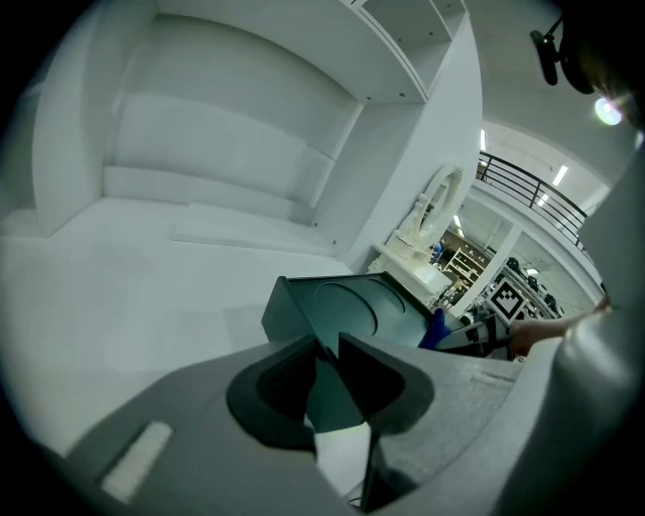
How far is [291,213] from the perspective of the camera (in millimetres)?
517

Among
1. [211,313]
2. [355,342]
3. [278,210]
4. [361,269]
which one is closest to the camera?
[355,342]

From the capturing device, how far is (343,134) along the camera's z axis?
0.444m

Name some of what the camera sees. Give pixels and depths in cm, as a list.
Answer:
- box [353,308]: 18.0 cm

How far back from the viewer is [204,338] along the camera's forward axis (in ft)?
0.428

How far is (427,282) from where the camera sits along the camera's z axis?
789 mm

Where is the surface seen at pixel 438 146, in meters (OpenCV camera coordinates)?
(0.689, -0.678, 0.660)

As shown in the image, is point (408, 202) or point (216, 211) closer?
point (216, 211)

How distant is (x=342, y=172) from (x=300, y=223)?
230 millimetres

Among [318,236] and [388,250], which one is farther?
[388,250]

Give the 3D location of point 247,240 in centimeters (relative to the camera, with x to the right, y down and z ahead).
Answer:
(-16.5, -4.0, 30.6)

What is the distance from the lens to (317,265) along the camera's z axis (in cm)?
37.7

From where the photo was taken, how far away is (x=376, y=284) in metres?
0.257

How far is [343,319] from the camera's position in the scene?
0.158m

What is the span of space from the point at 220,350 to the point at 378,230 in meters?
0.904

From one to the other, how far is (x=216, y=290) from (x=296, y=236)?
284mm

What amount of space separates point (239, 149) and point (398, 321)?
0.544 meters

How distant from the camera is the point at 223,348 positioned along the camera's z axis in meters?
0.134
